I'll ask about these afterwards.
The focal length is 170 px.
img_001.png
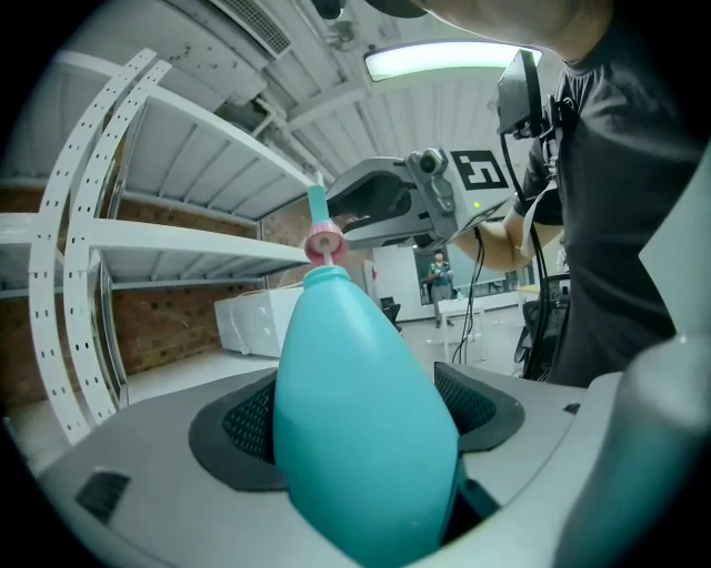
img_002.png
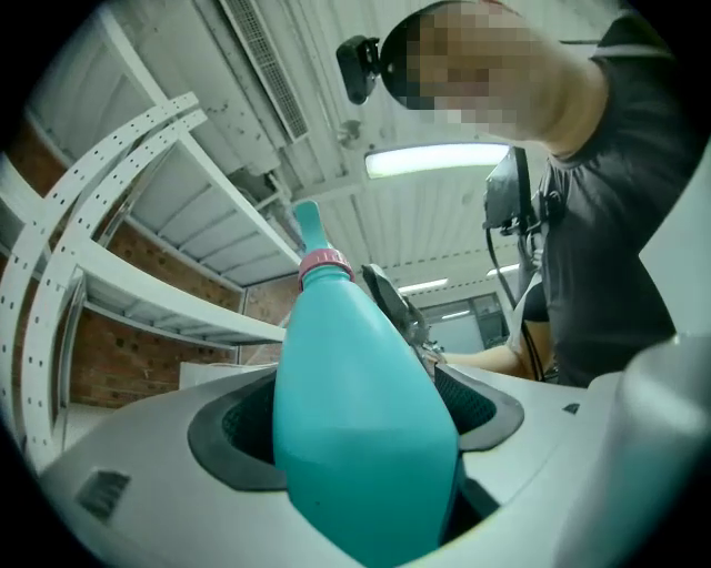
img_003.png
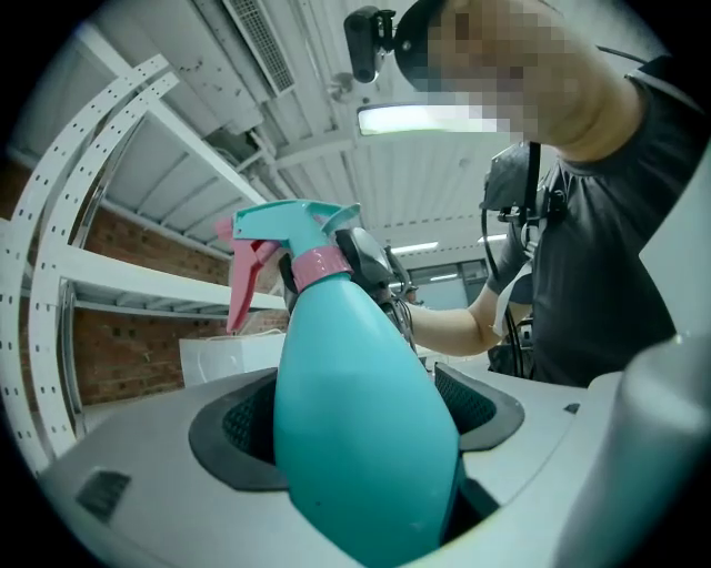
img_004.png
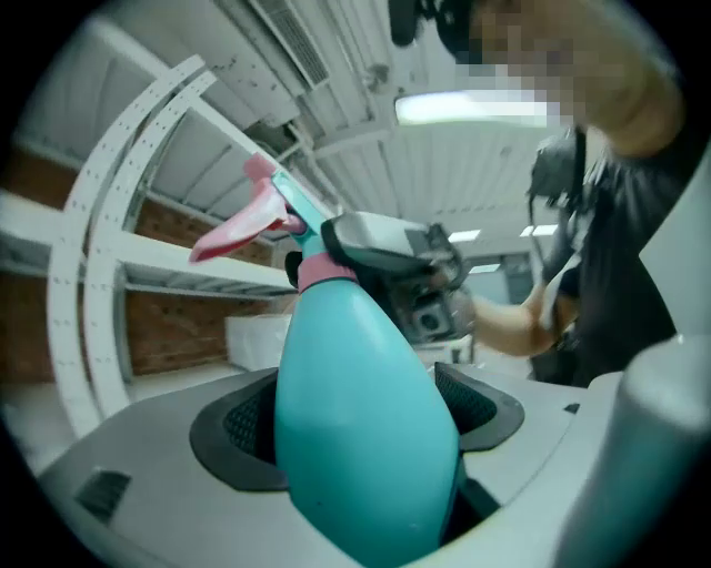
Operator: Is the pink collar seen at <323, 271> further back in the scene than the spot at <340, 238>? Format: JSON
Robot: {"answer": true}
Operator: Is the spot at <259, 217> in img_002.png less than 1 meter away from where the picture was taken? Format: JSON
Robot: {"answer": true}
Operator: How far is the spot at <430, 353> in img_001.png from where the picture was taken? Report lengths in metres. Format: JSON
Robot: {"answer_m": 2.5}
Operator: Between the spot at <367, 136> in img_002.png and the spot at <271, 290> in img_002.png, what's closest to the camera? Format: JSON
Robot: {"answer": "spot at <367, 136> in img_002.png"}
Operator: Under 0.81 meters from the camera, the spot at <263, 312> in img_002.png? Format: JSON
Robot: {"answer": false}
